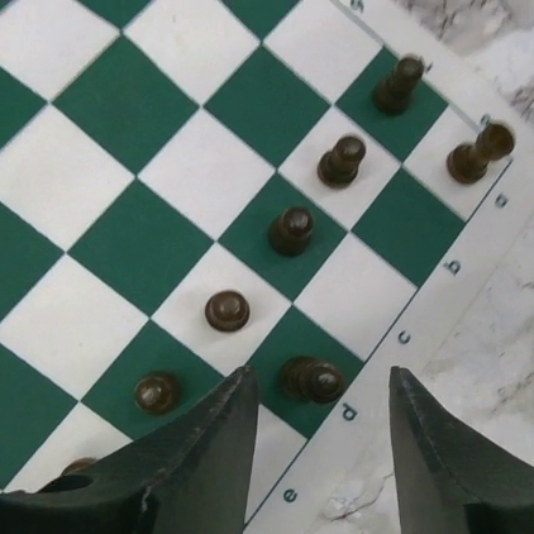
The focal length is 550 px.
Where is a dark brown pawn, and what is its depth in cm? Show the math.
Position in the image: (472, 157)
Edges: (452, 177), (507, 128)
Apparent size = √((507 - 452)² + (177 - 128)²) = 74 px
True size ≈ 3.1 cm
Distance = focal length × true size / apparent size = 550 × 3.1 / 74 = 23.0 cm
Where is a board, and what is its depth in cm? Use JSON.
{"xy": [66, 148], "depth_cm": 19.5}
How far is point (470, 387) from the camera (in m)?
0.23
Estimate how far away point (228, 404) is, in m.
0.11
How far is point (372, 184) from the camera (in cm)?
22.4
